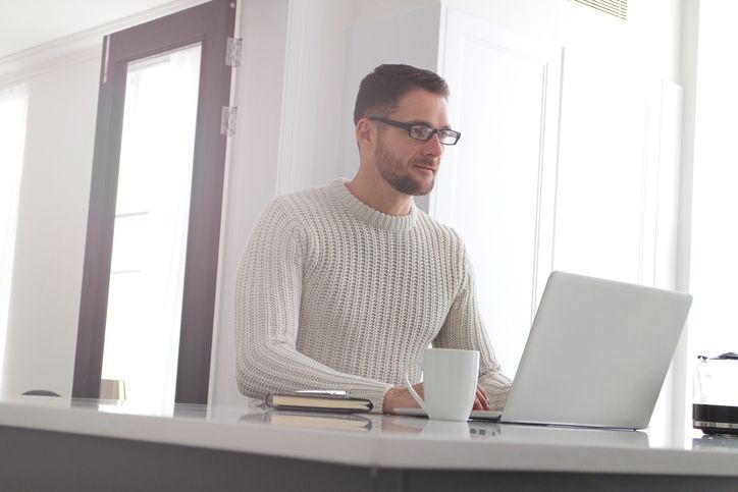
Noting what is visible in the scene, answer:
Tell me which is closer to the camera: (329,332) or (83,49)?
(329,332)

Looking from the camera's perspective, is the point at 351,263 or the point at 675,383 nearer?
the point at 351,263

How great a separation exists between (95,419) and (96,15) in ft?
15.4

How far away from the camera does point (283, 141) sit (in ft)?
11.4

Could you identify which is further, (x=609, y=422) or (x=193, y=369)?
(x=193, y=369)

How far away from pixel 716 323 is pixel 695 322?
89 mm

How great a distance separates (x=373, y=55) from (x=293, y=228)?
1.44 metres

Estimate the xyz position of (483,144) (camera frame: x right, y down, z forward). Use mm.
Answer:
(391, -348, 3430)

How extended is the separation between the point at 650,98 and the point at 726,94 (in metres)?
0.40

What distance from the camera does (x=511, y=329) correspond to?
3.50 meters

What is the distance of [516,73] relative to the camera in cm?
356

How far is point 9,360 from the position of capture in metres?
6.05

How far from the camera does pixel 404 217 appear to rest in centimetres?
241

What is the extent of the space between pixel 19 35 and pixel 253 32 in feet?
8.67

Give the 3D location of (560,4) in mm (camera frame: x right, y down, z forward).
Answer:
(728, -920, 3826)

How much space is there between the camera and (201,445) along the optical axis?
2.68 ft

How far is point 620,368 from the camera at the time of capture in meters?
1.60

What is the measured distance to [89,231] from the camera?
4.18 m

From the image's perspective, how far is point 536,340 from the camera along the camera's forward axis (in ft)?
4.81

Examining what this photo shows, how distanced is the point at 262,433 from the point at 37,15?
202 inches

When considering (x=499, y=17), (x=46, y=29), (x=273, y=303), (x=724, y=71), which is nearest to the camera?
(x=273, y=303)

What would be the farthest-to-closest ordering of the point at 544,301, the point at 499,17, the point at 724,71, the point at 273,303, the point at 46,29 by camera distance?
1. the point at 46,29
2. the point at 724,71
3. the point at 499,17
4. the point at 273,303
5. the point at 544,301

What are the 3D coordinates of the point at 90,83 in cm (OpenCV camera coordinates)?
(-162, -95, 585)
